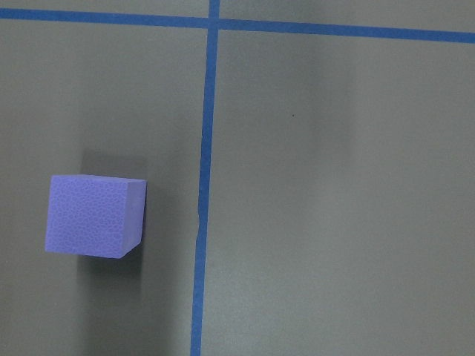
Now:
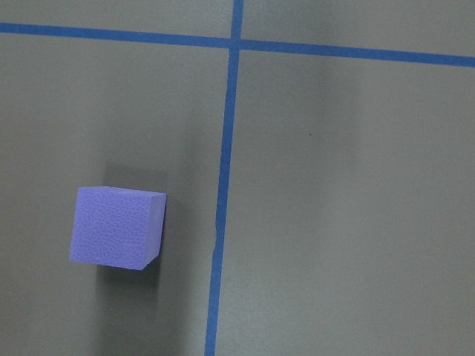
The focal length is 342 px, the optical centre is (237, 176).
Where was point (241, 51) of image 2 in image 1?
[220, 31]
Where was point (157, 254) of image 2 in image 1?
[139, 242]
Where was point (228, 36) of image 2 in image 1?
[206, 16]
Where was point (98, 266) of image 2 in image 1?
[78, 257]
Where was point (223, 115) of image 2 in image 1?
[203, 98]
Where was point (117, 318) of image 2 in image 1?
[100, 308]
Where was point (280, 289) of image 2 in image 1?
[265, 274]
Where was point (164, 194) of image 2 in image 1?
[143, 181]
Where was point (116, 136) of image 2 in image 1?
[92, 123]
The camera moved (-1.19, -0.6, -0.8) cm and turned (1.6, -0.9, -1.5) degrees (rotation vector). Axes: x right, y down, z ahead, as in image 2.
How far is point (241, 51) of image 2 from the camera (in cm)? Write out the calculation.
Match in image 1: (220, 31)
Lens distortion: small
With the camera's turn undone = (220, 31) rotated by (-1.6, 0.9, 1.5) degrees = (229, 42)
Disparity in x = 229 - 241 = -12 px
Pixels from centre = 229 - 237 = -8 px
Depth = (focal length * move right - pixels from centre * move ahead) / disparity = (342 * (-1.19) - (-8) * (-0.8)) / (-12) = (-406.98 - 6.4) / (-12) = -413.38 / (-12) = 34.4 cm
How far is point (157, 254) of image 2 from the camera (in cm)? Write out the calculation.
Match in image 1: (139, 242)
Lens distortion: small
With the camera's turn undone = (139, 242) rotated by (-1.6, 0.9, 1.5) degrees = (142, 249)
Disparity in x = 142 - 157 = -15 px
Pixels from centre = 142 - 237 = -95 px
Depth = (focal length * move right - pixels from centre * move ahead) / disparity = (342 * (-1.19) - (-95) * (-0.8)) / (-15) = (-406.98 - 76) / (-15) = -482.98 / (-15) = 32.2 cm
